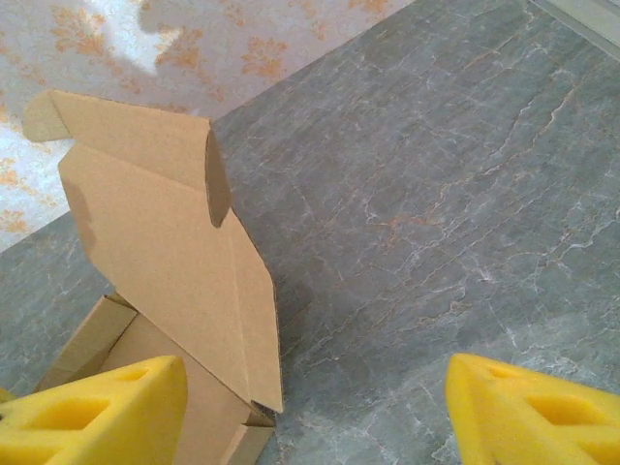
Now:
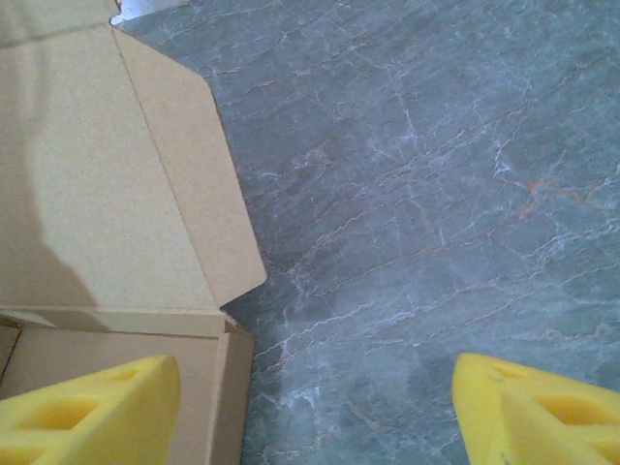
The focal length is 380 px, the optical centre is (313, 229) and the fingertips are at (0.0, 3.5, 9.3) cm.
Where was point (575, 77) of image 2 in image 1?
[404, 143]
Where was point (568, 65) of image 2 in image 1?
[398, 137]
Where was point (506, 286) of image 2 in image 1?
[388, 296]
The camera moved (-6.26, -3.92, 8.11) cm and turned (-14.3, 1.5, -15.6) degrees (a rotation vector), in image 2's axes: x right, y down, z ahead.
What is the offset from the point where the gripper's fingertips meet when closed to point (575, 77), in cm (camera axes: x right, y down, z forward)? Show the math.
Same point in image 1: (404, 143)
Lens distortion: small
Corrected for the turn = (404, 143) rotated by (14.3, -1.5, 15.6) degrees = (436, 67)
Disparity in x = 436 - 575 = -139 px
Pixels from centre = 436 - 313 = 123 px
Depth = (focal length * move right - pixels from centre * move ahead) / disparity = (380 * (-6.26) - 123 * 8.11) / (-139) = (-2378.8 - 997.53) / (-139) = -3376.33 / (-139) = 24.3 cm
Right of the camera: about 17.0 cm
Down from the camera: about -9.9 cm
Offset = (right, down, depth) - fingertips = (17.0, -9.9, 24.3) - (0.0, 3.5, 9.3) = (17.0, -13.4, 15.0) cm
Between the fingers? no
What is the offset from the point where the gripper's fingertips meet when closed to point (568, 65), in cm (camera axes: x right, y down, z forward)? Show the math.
Same point in image 1: (398, 137)
Lens distortion: small
Corrected for the turn = (398, 137) rotated by (14.3, -1.5, 15.6) degrees = (432, 59)
Disparity in x = 432 - 568 = -136 px
Pixels from centre = 432 - 313 = 119 px
Depth = (focal length * move right - pixels from centre * move ahead) / disparity = (380 * (-6.26) - 119 * 8.11) / (-136) = (-2378.8 - 965.09) / (-136) = -3343.89 / (-136) = 24.6 cm
Right of the camera: about 16.7 cm
Down from the camera: about -10.8 cm
Offset = (right, down, depth) - fingertips = (16.7, -10.8, 24.6) - (0.0, 3.5, 9.3) = (16.7, -14.3, 15.3) cm
Between the fingers? no
